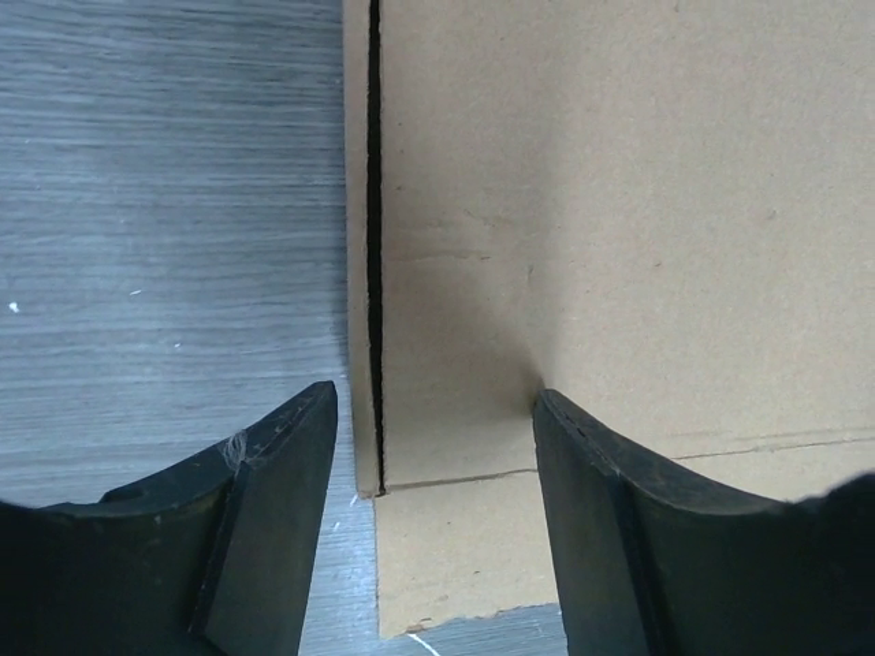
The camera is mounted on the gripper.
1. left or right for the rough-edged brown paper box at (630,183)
right
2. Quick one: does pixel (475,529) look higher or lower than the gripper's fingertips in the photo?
lower
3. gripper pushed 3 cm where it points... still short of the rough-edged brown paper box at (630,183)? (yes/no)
yes
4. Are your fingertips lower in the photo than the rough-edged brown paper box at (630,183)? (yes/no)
yes
